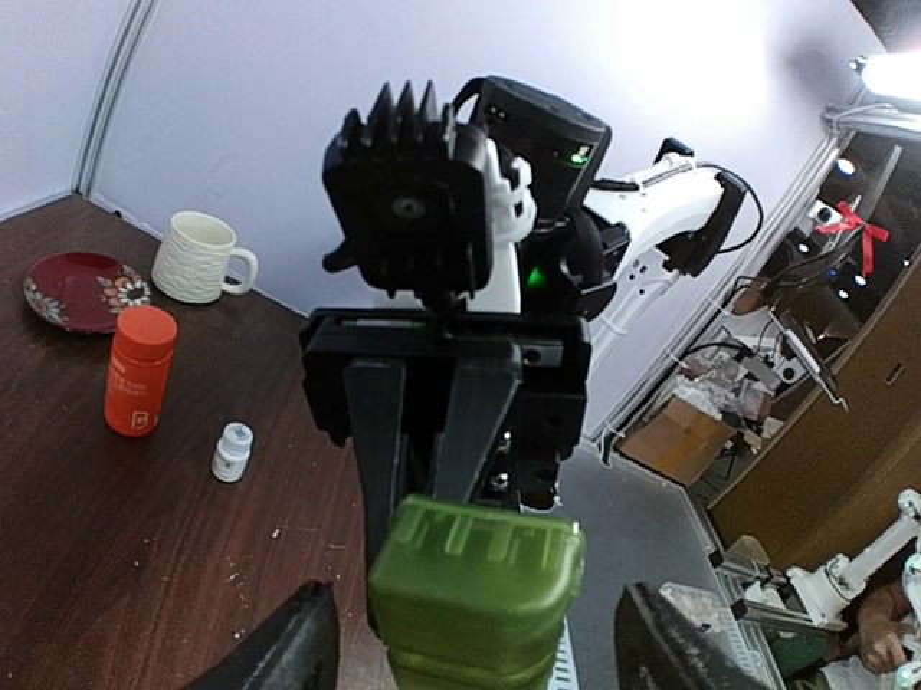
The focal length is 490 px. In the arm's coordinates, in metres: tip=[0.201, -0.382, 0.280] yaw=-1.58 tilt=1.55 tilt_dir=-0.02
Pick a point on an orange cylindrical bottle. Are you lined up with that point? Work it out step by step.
Orange cylindrical bottle: at (138, 368)
Spot straight below the gripper: (478, 610)
Error right in the image ≈ -0.202 m
Error up in the image ≈ 0.217 m
Image right, in the arm's axes = (cos(yaw), sin(yaw)) = (cos(-1.58), sin(-1.58)) = (-0.009, -1.000)
Image up, in the arm's axes = (-sin(yaw), cos(yaw)) = (1.000, -0.009)
Move = error right × image right + error up × image up = -0.202 × (-0.009, -1.000) + 0.217 × (1.000, -0.009) = (0.219, 0.200) m
Goal = tip + move = (0.201, -0.382) + (0.219, 0.200) = (0.420, -0.182) m
Distance to move = √(0.219² + 0.200²) = 0.297 m
Lined up (within 0.02 m)? 0.297 ≥ 0.02, so no
